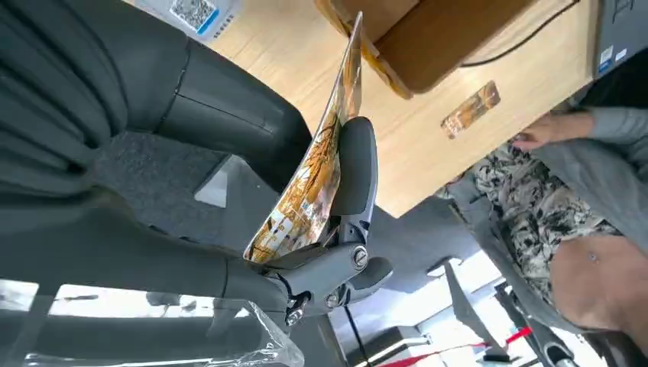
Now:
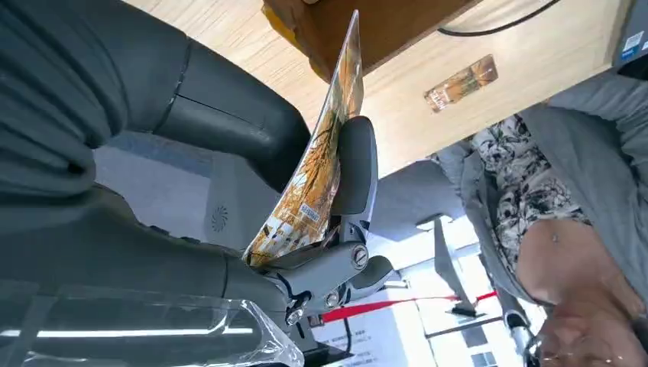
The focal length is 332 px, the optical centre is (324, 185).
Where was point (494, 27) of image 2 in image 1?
[497, 54]
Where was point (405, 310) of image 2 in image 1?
[430, 364]
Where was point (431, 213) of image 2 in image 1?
[440, 258]
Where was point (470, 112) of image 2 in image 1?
[480, 135]
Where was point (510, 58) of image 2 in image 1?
[510, 82]
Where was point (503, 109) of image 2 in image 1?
[508, 129]
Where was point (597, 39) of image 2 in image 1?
[576, 57]
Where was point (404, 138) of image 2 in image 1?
[425, 168]
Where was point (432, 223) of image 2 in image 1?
[443, 268]
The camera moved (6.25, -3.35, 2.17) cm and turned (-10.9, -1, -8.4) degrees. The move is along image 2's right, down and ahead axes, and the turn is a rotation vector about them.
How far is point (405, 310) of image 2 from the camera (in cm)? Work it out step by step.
In image 1: (430, 364)
Lens distortion: small
Corrected for the turn = (430, 364) rotated by (10.9, 1, 8.4) degrees = (407, 303)
Parallax in y = 303 - 310 = -7 px, too small to triangulate
Estimated depth ≈ 544.1 cm
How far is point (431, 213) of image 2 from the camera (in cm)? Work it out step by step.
In image 1: (440, 258)
Lens distortion: small
Corrected for the turn = (440, 258) rotated by (10.9, 1, 8.4) degrees = (436, 210)
Parallax in x = 436 - 431 = 5 px, too small to triangulate
Estimated depth ≈ 357.2 cm
